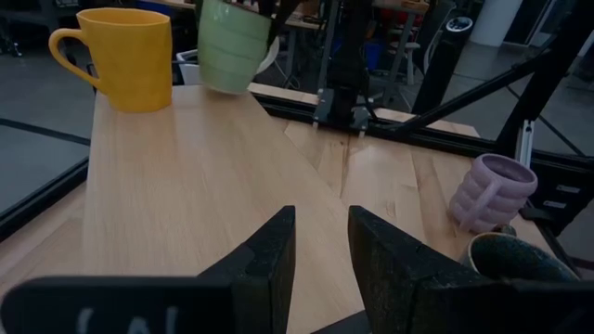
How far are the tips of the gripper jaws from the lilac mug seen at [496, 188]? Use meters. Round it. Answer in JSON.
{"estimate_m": 0.40}
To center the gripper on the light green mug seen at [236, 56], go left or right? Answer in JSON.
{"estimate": "left"}
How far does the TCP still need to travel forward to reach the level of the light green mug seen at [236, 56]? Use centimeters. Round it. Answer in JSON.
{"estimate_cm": 29}
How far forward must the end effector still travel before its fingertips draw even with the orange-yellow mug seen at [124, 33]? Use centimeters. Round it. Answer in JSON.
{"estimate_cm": 23}
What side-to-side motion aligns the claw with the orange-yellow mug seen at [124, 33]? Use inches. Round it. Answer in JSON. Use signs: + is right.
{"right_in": -7}
